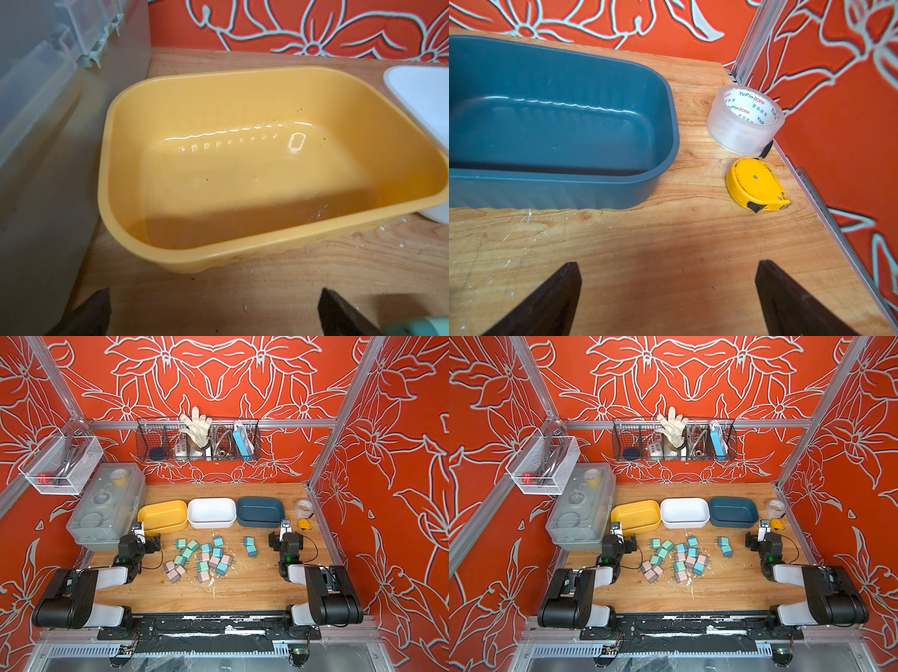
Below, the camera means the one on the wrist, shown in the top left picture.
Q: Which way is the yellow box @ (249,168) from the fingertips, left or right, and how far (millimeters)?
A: Right: 39 millimeters.
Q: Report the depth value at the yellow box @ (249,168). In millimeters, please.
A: 222 millimeters.
